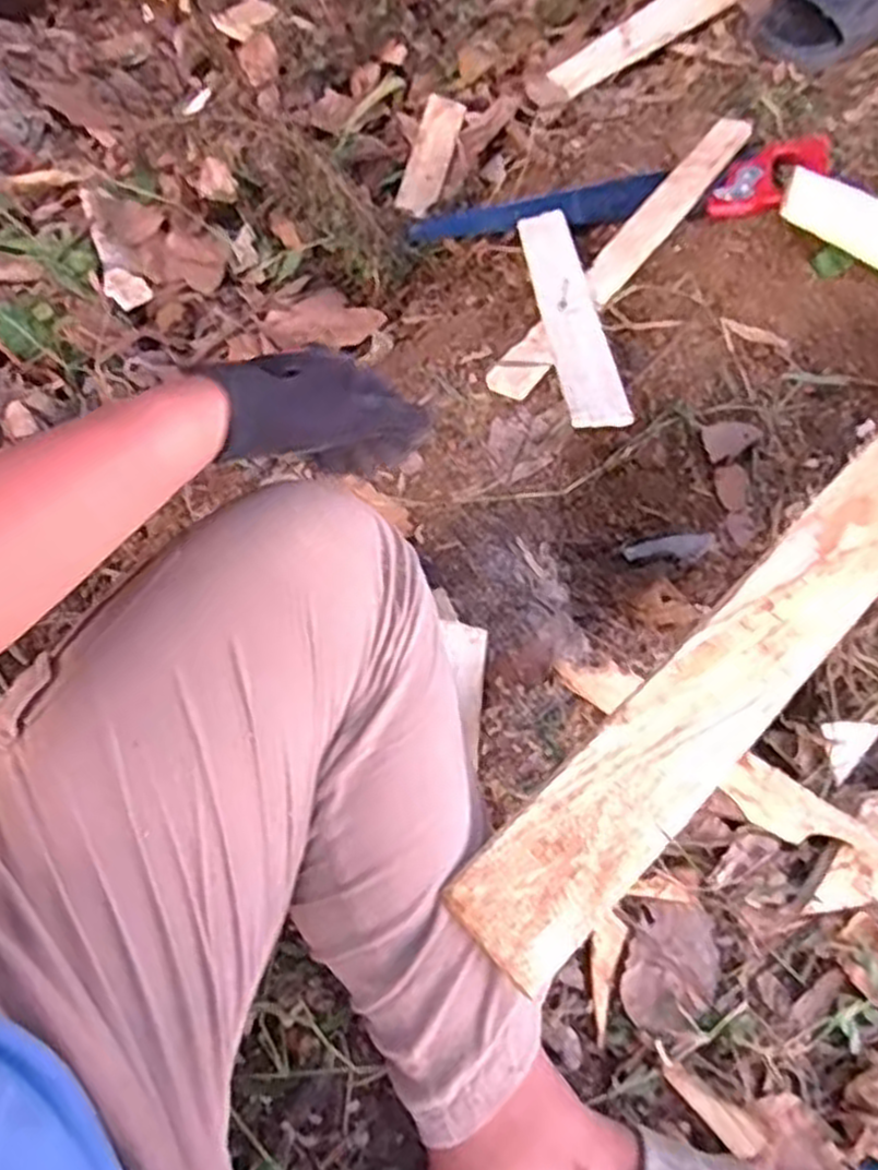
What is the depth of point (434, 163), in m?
1.136
